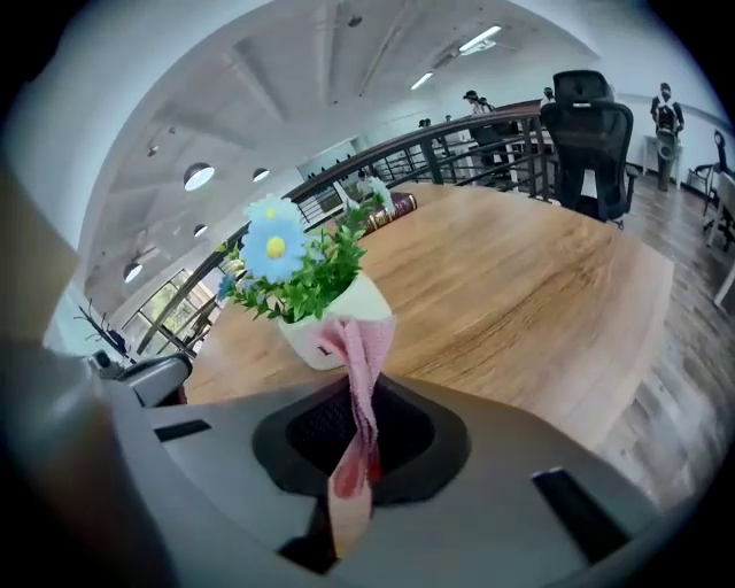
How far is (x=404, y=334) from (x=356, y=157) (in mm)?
973

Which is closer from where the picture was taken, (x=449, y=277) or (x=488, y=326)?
(x=488, y=326)

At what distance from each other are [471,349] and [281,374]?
24.6cm

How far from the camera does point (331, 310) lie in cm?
17.1

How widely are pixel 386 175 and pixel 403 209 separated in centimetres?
533.0

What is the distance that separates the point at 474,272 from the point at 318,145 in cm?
656.7

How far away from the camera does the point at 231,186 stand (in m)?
3.926

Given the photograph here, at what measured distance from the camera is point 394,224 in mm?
440

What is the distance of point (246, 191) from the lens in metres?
4.330

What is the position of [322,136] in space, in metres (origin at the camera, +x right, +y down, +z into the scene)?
(-1.460, -4.827, 4.368)

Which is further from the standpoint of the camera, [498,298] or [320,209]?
[320,209]

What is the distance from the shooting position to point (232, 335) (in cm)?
38.9

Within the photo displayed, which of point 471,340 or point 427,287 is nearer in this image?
point 471,340

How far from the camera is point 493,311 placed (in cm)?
16.1

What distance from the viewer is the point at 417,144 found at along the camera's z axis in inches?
31.81

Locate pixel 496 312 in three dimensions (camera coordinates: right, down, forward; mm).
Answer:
(135, 26, 158)

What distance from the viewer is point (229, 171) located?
358.6 centimetres
